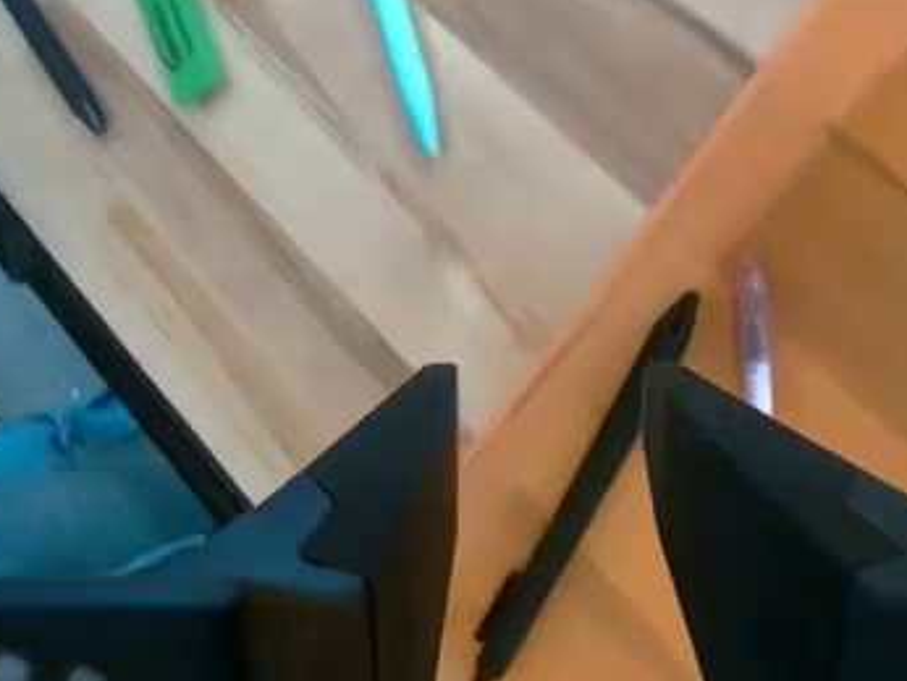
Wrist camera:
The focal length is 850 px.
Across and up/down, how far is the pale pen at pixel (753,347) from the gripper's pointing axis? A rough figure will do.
Right 5cm, down 4cm.
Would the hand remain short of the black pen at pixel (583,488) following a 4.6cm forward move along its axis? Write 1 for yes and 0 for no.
1
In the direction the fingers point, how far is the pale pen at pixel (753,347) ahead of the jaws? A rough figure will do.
~9cm.
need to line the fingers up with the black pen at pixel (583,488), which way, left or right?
Right.
